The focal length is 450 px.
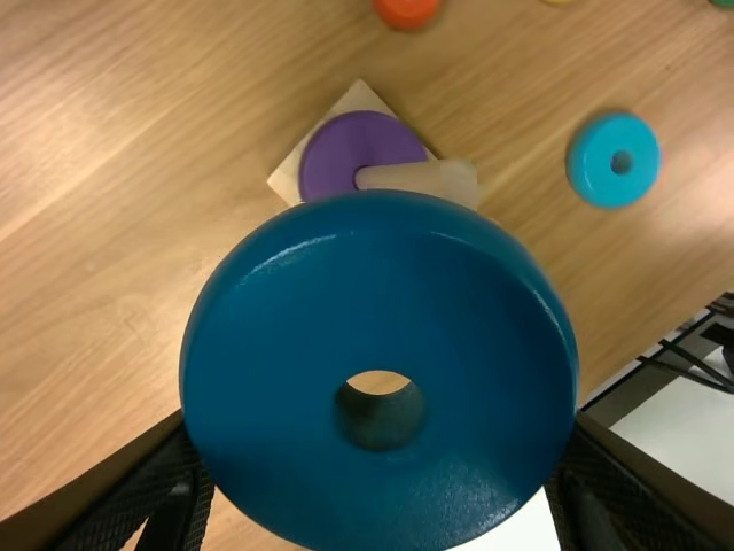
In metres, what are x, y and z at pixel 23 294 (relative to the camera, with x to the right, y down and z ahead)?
(-0.217, 0.013, 0.277)

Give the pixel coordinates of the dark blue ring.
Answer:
(379, 277)

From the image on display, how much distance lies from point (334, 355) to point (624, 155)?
30.9 cm

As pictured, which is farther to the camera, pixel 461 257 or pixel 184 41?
pixel 184 41

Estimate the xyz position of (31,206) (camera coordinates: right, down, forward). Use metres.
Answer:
(-0.205, -0.041, 0.268)

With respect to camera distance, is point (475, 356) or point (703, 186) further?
point (703, 186)

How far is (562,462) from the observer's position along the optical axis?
72 mm

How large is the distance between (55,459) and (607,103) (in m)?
0.45

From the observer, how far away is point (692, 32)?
0.31 meters

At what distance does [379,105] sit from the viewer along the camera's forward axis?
26.8 centimetres

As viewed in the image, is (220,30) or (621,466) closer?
(621,466)

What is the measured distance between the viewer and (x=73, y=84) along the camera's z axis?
0.847 ft

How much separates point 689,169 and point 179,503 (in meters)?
0.39

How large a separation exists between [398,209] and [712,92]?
0.37m

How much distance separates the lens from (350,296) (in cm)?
6.5

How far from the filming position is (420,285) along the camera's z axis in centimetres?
6.4

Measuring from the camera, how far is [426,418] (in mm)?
73

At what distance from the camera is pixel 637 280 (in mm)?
342

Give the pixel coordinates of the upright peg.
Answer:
(419,177)
